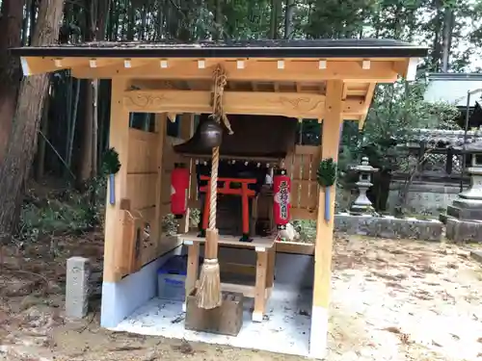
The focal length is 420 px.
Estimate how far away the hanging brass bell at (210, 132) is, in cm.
322.0
